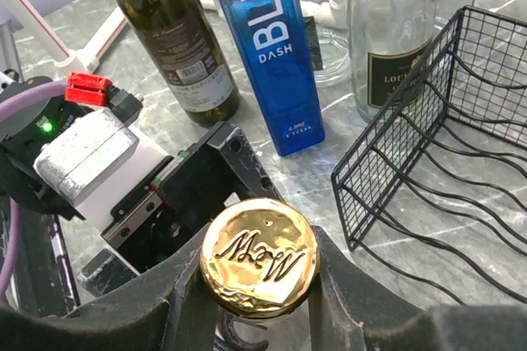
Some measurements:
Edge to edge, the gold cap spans twenty-nine millimetres.
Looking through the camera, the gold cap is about one hundred two millimetres away.
